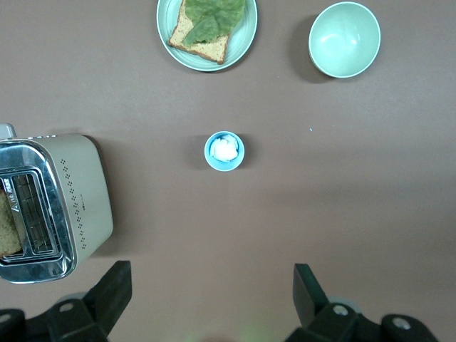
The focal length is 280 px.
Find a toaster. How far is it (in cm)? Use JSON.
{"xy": [53, 182], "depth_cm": 45.1}
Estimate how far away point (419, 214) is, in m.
0.635
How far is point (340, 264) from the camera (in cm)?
66.1
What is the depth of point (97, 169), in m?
0.584
